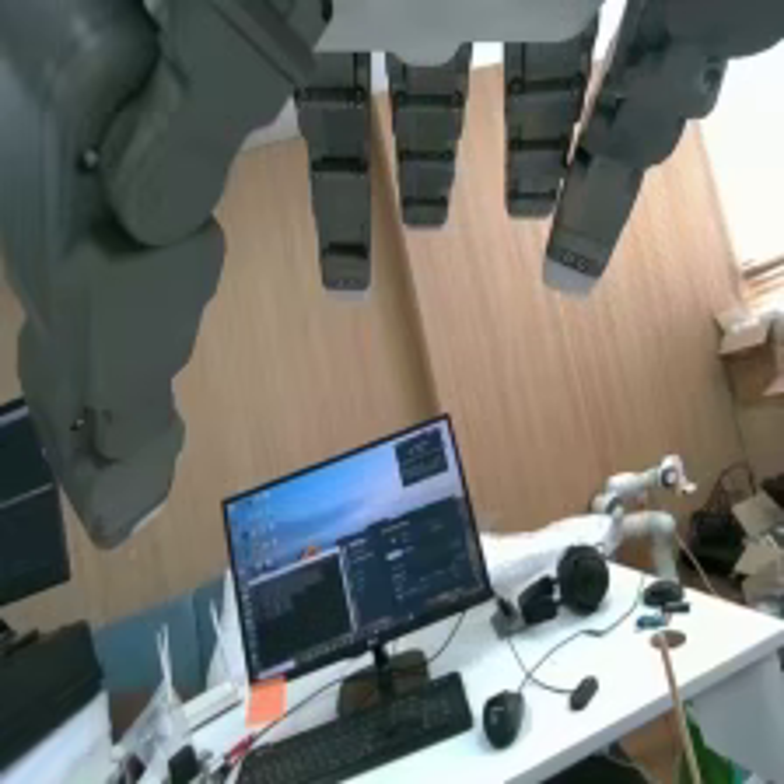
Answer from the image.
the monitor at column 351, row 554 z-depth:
105.6 cm
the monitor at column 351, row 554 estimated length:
53.3 cm
